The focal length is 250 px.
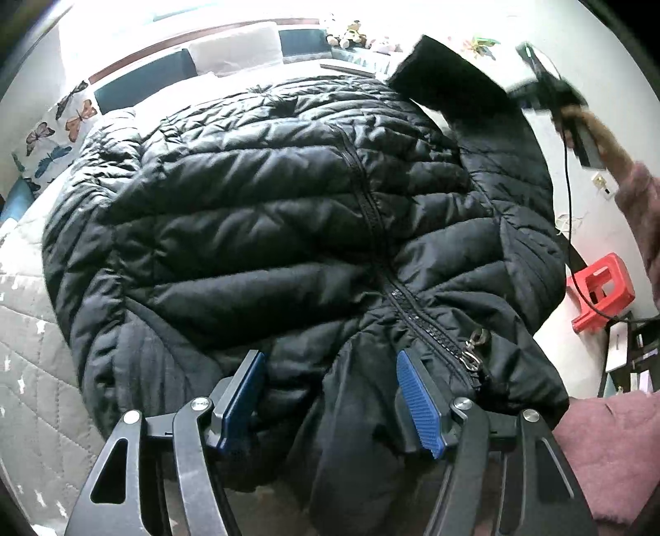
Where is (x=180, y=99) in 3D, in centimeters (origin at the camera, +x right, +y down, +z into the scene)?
(-25.3, -31.5, 28.7)

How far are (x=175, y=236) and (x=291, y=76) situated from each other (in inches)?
20.97

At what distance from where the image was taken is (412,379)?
0.090 meters

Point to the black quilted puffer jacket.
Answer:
[256,231]

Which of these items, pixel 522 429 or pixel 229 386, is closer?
pixel 522 429

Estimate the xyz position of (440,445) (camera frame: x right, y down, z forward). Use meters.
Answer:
(0.032, 0.046, 0.057)

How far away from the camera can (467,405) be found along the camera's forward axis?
0.224 ft

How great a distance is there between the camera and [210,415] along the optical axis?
67 millimetres

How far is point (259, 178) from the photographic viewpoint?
138 mm

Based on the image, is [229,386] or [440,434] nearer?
[440,434]

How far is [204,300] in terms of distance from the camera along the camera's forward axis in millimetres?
120

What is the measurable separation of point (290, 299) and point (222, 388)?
0.062 metres

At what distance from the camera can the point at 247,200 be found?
5.50 inches

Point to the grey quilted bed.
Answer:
[29, 371]

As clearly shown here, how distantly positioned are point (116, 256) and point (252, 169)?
0.102 m

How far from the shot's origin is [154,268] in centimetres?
12.2

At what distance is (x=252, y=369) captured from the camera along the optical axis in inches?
3.76

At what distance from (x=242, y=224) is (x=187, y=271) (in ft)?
0.136
